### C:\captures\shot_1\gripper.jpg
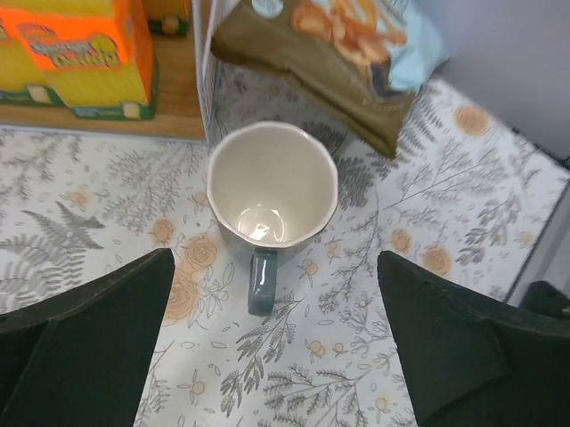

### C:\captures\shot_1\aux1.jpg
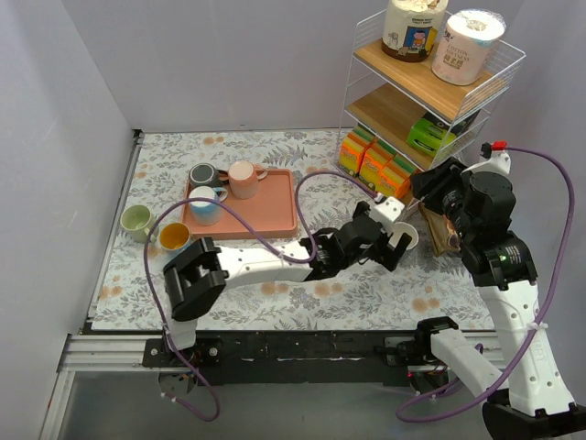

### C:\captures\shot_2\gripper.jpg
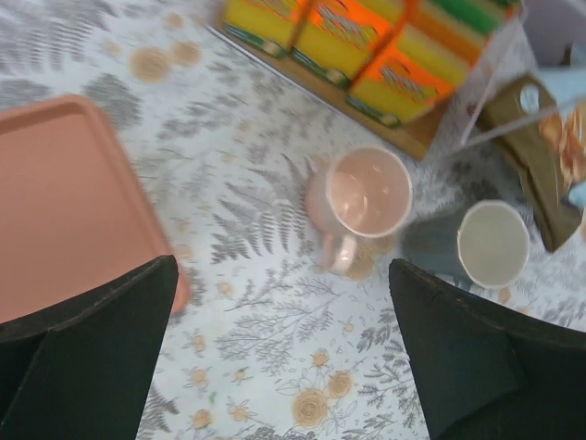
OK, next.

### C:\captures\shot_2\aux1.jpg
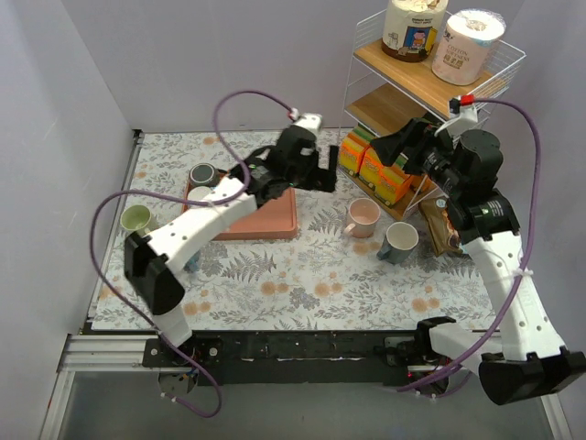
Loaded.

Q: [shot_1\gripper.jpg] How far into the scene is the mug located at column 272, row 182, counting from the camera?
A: Looking through the camera, the mug located at column 272, row 182 is about 26.6 centimetres away.
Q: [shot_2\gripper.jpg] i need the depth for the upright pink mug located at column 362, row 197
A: The camera depth at the upright pink mug located at column 362, row 197 is 42.0 centimetres.
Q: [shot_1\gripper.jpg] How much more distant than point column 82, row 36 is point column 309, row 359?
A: Point column 309, row 359 is farther from the camera than point column 82, row 36 by 5.4 centimetres.
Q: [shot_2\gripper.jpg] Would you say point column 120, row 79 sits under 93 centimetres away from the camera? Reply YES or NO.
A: YES
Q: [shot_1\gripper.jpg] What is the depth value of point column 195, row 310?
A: The distance between the lens and point column 195, row 310 is 29.0 centimetres.
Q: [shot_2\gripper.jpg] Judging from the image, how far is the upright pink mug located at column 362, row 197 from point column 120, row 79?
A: Point column 120, row 79 lies at a distance from the upright pink mug located at column 362, row 197 of about 29.0 centimetres.
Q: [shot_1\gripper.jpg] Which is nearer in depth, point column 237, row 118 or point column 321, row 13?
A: Checking point column 237, row 118 against point column 321, row 13, the one with less depth is point column 321, row 13.
